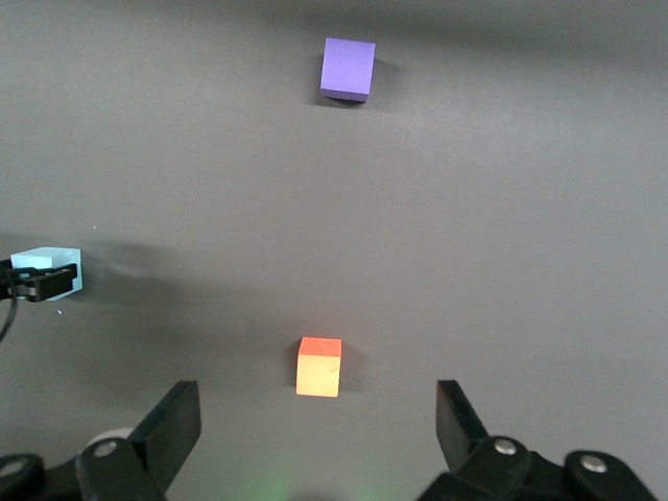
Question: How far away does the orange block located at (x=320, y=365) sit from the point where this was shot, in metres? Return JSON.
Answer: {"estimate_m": 0.571}

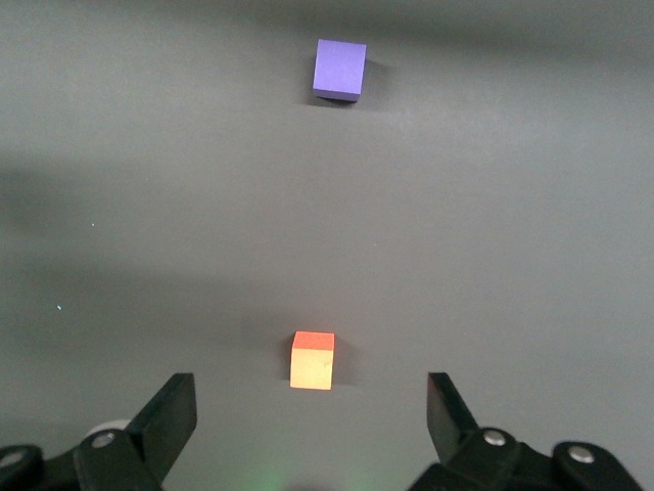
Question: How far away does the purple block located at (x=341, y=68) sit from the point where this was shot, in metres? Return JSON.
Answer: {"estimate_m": 0.502}

